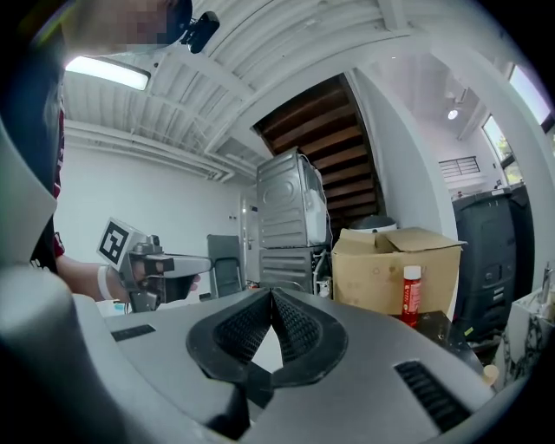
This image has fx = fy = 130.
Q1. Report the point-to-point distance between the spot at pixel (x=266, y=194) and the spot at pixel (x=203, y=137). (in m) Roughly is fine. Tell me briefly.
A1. 1.6 m

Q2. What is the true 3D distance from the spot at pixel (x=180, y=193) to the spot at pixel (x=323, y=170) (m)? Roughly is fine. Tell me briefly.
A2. approx 2.4 m

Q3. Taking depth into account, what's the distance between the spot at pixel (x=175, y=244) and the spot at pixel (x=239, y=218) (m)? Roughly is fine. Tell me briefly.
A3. Roughly 1.4 m.

